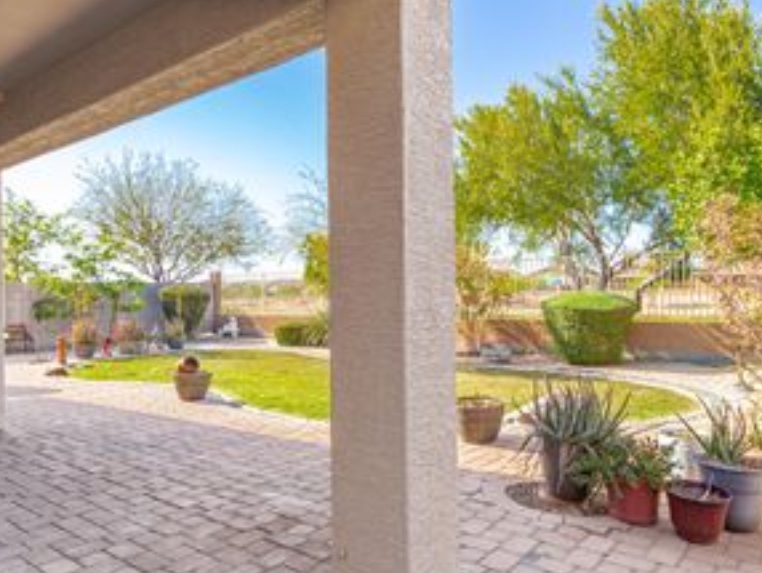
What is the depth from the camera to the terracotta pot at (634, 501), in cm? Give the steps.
Opposite edges: (609, 504), (659, 504)
Real size across the view ≈ 31.7 cm
Size in the image = 659 - 609 = 50 px
Focal length ≈ 540 px
Depth = focal length · real size / size in the image = 540 · 31.7 / 50 = 342.4 cm
